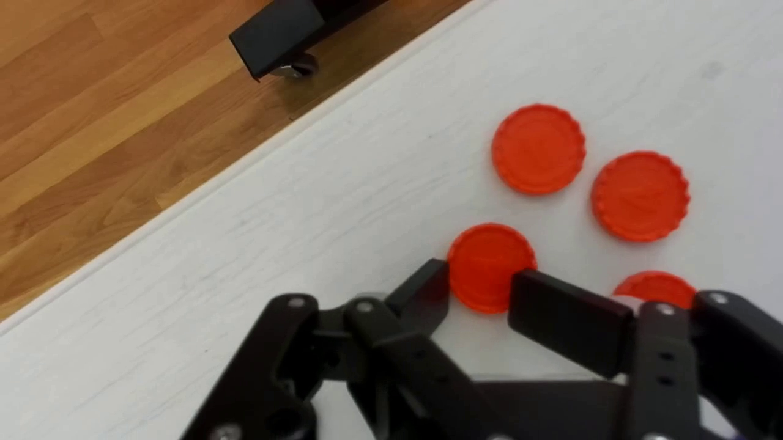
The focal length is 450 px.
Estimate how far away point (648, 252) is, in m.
0.158
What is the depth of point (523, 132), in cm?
15.5
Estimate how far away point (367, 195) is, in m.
0.161
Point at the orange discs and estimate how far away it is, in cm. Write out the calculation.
Position in the image: (538, 150)
Endpoints: (491, 150), (585, 150)
Span in pixels = 585 − 491 = 94 px
True span ≈ 3.2 cm
Depth = focal length × true span ÷ span in pixels = 450 × 3.2 ÷ 94 = 15.3 cm
